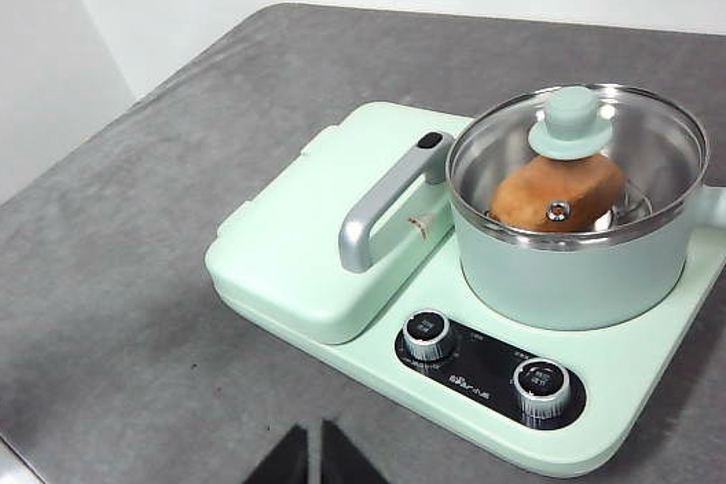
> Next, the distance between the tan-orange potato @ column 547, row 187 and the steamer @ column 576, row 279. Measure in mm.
Approx. 63 millimetres.
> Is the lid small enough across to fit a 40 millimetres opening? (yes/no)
No.
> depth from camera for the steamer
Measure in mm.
Approx. 384 millimetres.
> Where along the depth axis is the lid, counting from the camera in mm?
Approx. 384 millimetres.
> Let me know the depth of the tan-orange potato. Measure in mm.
Approx. 400 millimetres.
